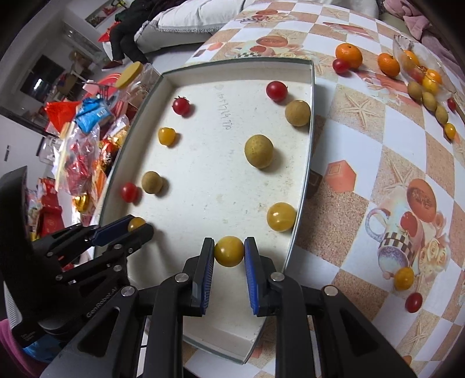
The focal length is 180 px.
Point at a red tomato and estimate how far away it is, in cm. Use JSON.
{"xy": [276, 91], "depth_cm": 15.1}
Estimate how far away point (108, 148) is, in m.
0.417
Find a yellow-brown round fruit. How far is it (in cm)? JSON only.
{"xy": [230, 247], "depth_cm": 11.7}
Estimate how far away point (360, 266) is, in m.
0.113
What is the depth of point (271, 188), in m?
0.152
